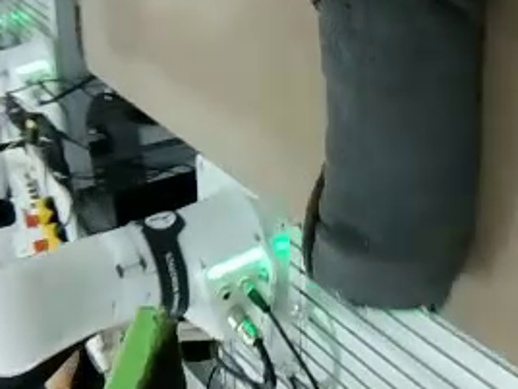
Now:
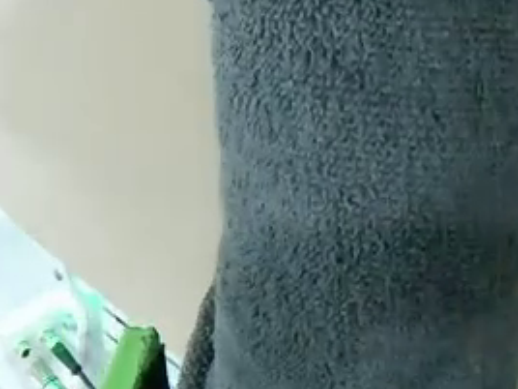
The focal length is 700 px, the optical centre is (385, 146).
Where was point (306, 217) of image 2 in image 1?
[350, 93]
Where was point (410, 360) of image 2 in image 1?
[393, 155]
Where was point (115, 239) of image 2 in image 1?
[291, 170]
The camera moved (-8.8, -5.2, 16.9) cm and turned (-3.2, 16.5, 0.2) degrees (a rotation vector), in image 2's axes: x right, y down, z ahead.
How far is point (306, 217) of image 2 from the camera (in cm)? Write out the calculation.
Same point in image 1: (350, 93)
Lens distortion: small
With the camera's turn undone = (350, 93) rotated by (3.2, -16.5, -0.2) degrees = (138, 49)
Disparity in x = 138 - 306 = -168 px
Pixels from centre = 138 - 385 = -247 px
Depth = (focal length · move right - pixels from centre · move ahead) / disparity = (700 · (-8.8) - (-247) · 16.9) / (-168) = (-6160 - (-4174.3)) / (-168) = -1985.7 / (-168) = 11.8 cm
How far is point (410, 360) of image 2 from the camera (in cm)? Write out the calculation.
Same point in image 1: (393, 155)
Lens distortion: too large to triangulate
Estimated depth ≈ 12.4 cm
